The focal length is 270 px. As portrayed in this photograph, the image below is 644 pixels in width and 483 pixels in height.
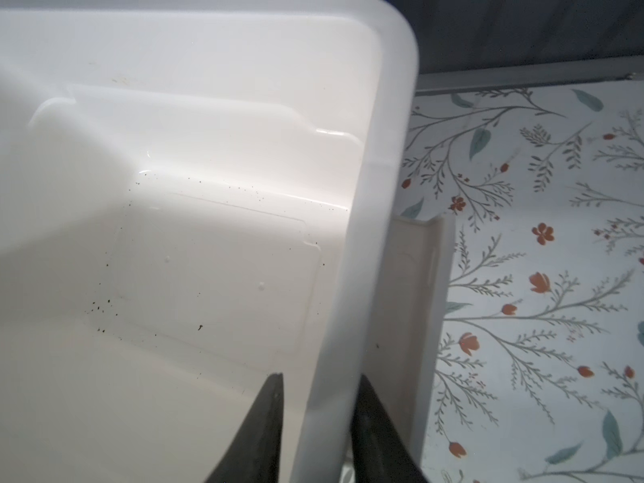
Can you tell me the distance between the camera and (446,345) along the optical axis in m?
0.230

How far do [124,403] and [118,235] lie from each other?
0.465 feet

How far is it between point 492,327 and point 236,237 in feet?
0.742

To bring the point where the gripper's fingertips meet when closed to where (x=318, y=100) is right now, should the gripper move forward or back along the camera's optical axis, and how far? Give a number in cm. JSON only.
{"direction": "forward", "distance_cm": 2.6}

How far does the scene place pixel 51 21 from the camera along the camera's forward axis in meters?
0.131

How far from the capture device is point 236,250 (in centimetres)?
23.3

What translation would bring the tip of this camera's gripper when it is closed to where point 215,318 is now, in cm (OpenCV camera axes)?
(-8.5, 1.1, 12.9)

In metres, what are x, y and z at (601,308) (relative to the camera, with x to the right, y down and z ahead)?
(0.218, 0.048, 0.215)

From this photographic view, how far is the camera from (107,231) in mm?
258

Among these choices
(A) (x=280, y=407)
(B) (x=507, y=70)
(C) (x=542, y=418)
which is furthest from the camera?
(B) (x=507, y=70)

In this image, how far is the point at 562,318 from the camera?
8.61 inches

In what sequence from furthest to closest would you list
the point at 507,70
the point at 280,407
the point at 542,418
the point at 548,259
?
the point at 507,70, the point at 548,259, the point at 542,418, the point at 280,407

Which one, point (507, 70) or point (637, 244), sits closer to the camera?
point (637, 244)

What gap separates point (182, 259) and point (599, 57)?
0.453 m

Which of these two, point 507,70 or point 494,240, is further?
point 507,70

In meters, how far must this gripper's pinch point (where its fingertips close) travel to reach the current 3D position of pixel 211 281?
0.167

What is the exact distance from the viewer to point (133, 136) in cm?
23.6

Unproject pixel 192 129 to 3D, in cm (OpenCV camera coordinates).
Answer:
(-9.2, -7.4, 18.9)

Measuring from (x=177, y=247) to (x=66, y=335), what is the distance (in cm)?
11.7

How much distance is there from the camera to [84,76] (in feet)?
0.548

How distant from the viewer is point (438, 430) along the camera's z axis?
0.718ft

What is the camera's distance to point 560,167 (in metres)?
0.242

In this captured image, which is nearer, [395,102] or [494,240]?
[395,102]

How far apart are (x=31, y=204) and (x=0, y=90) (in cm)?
7.9

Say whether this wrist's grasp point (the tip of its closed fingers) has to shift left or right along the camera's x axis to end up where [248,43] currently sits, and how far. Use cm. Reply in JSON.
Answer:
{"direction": "left", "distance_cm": 2.7}

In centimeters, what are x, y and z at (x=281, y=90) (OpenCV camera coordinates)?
(-1.9, -6.6, 12.4)

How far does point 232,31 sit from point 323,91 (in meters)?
0.041
